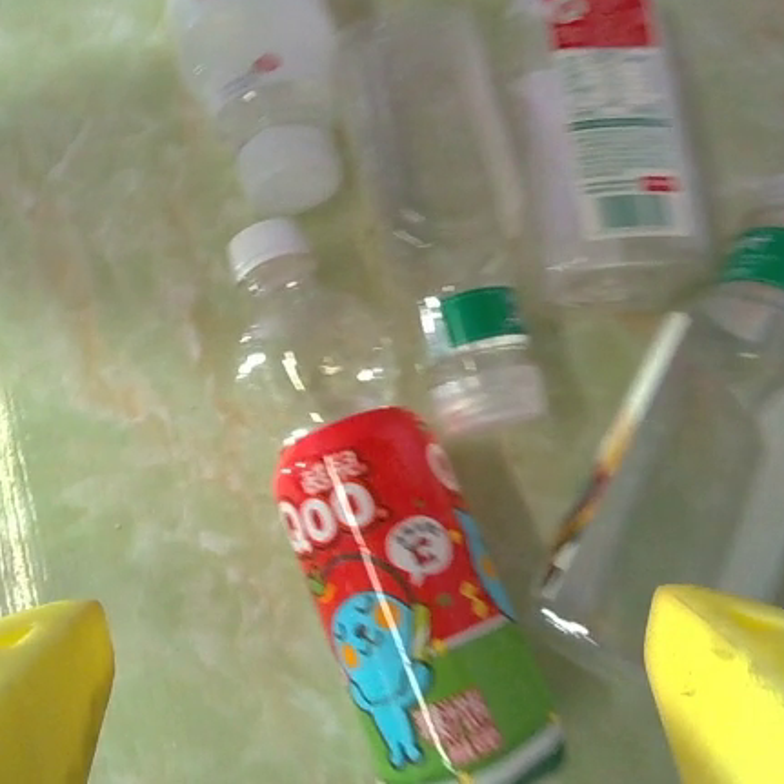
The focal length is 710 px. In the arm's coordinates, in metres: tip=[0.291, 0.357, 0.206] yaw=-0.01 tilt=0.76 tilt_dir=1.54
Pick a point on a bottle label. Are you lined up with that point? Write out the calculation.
Bottle label: at (446, 688)
Where the gripper would land if it went straight down: (368, 604)
Offset right in the image ≈ 0.023 m
Offset up in the image ≈ -0.024 m
Image right, in the arm's axes = (cos(yaw), sin(yaw)) = (cos(-0.01), sin(-0.01)) = (1.000, -0.010)
Image up, in the arm's axes = (-sin(yaw), cos(yaw)) = (0.010, 1.000)
Move = offset right * image right + offset up * image up = 0.023 * (1.000, -0.010) + (-0.024) * (0.010, 1.000) = (0.023, -0.024) m
Target = tip + move = (0.291, 0.357) + (0.023, -0.024) = (0.314, 0.333) m
Length of the move = sqrt(0.023^2 + (-0.024)^2) = 0.033 m
Lined up (within 0.02 m)? 0.033 >= 0.02, so no
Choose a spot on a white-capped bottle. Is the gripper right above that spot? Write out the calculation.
White-capped bottle: at (248, 10)
Where the gripper would land if it went straight down: (368, 604)
Offset right in the image ≈ -0.042 m
Offset up in the image ≈ 0.215 m
Image right, in the arm's axes = (cos(yaw), sin(yaw)) = (cos(-0.01), sin(-0.01)) = (1.000, -0.010)
Image up, in the arm's axes = (-sin(yaw), cos(yaw)) = (0.010, 1.000)
Move = offset right * image right + offset up * image up = -0.042 * (1.000, -0.010) + 0.215 * (0.010, 1.000) = (-0.040, 0.215) m
Target = tip + move = (0.291, 0.357) + (-0.040, 0.215) = (0.251, 0.572) m
Length of the move = sqrt((-0.040)^2 + 0.215^2) = 0.219 m
Lined up (within 0.02 m)? 0.219 >= 0.02, so no
